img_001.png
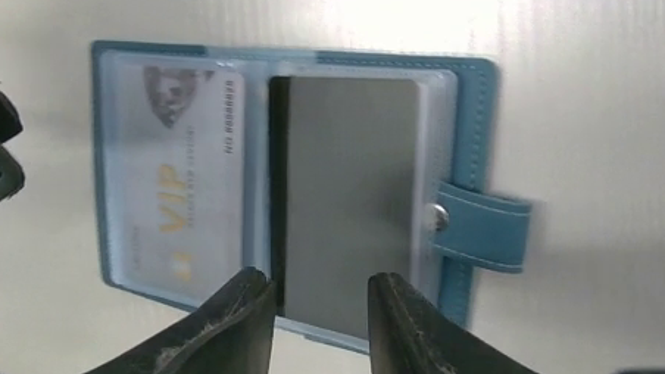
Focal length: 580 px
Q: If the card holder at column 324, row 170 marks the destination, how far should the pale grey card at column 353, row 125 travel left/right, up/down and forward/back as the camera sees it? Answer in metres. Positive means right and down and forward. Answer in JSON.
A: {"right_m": -0.009, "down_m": 0.013, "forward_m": 0.008}
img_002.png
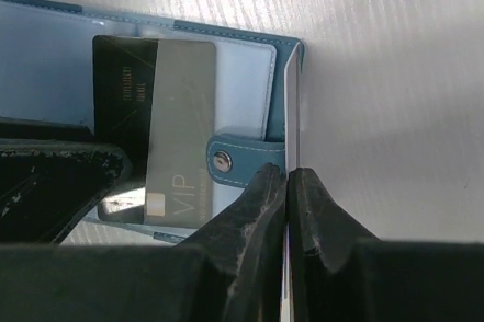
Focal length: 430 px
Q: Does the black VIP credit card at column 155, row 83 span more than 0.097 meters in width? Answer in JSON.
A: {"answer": false}
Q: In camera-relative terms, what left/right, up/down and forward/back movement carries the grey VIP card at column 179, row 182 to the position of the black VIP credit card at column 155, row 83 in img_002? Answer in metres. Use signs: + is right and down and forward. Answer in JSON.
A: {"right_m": -0.009, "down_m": -0.044, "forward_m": -0.006}
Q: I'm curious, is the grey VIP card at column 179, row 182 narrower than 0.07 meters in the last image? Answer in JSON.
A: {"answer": true}
